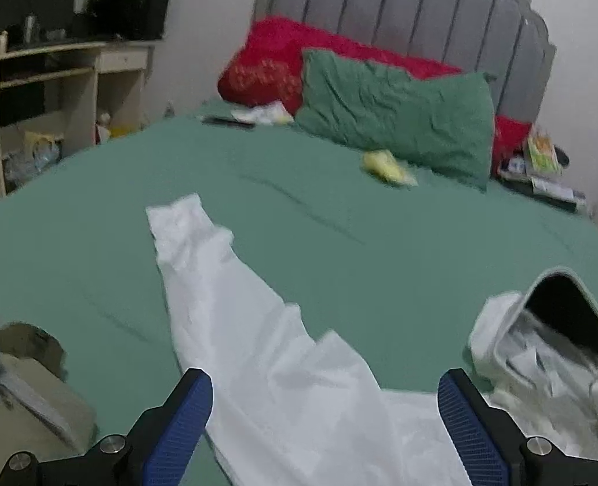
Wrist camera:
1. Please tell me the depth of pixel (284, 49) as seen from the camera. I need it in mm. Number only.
1174
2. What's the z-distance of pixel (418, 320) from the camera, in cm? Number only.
36.3
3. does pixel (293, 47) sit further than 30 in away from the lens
Yes
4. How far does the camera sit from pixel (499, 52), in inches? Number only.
52.5
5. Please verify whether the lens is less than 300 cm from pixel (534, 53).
Yes
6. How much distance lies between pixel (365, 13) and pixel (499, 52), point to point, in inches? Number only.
26.0
